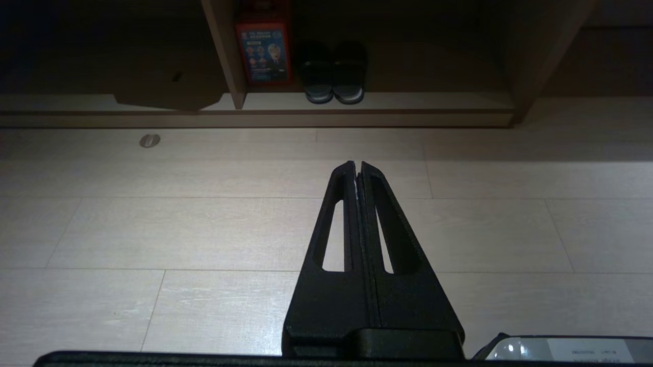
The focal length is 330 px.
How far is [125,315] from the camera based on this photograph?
69.8 cm

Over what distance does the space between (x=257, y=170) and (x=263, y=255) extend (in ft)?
0.827

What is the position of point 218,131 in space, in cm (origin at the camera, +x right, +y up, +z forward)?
(-33.0, 16.7, 100.0)

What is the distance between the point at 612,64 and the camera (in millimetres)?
1127

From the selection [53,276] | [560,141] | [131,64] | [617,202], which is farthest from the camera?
[131,64]

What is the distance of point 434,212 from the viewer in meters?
0.829

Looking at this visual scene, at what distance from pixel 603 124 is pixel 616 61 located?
0.341 meters

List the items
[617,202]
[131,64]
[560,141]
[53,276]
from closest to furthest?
[53,276], [617,202], [560,141], [131,64]

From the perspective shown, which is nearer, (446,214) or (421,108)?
(446,214)

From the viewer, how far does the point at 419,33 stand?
1127mm

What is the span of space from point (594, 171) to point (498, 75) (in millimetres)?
377

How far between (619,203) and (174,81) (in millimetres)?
1280

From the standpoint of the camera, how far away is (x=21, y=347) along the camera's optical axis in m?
0.667

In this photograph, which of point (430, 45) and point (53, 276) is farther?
point (430, 45)

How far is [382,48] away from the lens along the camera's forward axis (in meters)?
1.088

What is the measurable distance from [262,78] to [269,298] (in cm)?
62.6

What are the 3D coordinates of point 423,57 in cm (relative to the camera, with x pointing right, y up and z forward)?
(30.7, 41.1, 105.6)

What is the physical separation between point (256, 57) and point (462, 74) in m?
0.616

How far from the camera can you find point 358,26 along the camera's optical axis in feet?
3.802

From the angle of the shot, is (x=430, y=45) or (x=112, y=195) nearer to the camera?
(x=112, y=195)

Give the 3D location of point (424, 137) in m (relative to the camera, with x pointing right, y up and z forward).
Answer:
(0.284, 0.142, 0.968)

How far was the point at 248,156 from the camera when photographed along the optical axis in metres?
0.941

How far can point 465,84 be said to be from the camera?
3.220 ft
